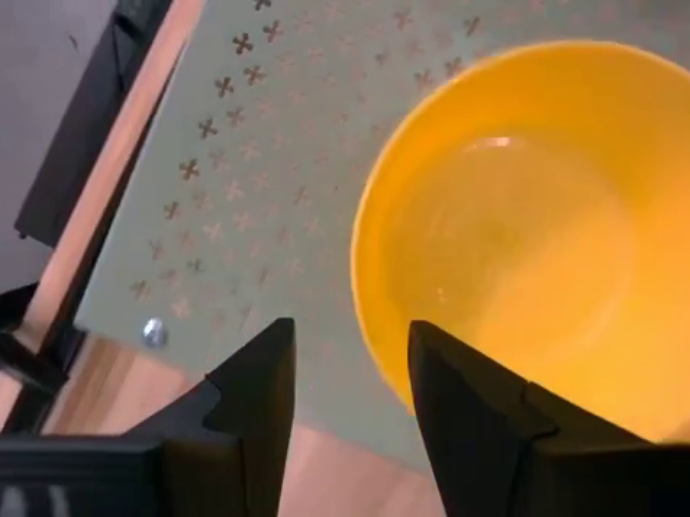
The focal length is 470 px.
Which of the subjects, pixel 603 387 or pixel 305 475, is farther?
pixel 305 475

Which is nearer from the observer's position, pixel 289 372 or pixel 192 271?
pixel 289 372

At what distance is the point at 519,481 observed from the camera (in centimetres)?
6.3

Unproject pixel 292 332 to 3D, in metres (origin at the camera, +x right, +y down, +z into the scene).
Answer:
(-0.011, 0.015, 0.097)

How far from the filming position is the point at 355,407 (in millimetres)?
185

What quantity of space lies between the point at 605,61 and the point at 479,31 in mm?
55

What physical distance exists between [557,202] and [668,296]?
0.048 metres

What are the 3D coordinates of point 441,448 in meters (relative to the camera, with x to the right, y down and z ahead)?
(0.018, 0.035, 0.087)

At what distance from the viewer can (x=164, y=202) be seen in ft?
0.544

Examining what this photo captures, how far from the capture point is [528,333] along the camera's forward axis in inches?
6.99

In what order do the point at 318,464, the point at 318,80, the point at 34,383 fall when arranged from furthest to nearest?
the point at 318,464 → the point at 34,383 → the point at 318,80

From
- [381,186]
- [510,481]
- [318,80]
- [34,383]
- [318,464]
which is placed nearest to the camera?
[510,481]

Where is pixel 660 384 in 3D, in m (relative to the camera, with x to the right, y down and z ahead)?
(0.101, 0.040, 0.154)

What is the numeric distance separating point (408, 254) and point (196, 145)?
8.5cm

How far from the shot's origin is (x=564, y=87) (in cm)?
14.6

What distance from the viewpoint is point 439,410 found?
87 mm

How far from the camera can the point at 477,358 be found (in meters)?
0.087

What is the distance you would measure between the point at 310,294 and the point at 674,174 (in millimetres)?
128

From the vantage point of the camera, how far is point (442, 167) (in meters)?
0.166

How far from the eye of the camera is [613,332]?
0.172 m

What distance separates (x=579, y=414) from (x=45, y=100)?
138.2 cm

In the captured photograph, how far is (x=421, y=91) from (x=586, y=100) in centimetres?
5.6
